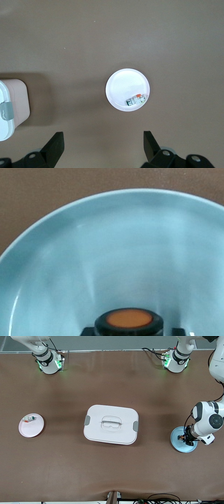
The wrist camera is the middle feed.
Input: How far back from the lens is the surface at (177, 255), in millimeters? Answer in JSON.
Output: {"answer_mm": 150}
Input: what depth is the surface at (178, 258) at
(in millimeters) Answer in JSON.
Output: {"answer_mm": 151}
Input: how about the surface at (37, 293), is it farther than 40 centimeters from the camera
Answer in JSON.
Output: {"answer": false}
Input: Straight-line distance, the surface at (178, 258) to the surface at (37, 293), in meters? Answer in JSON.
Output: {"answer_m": 0.08}
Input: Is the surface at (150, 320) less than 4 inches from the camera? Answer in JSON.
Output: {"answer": false}
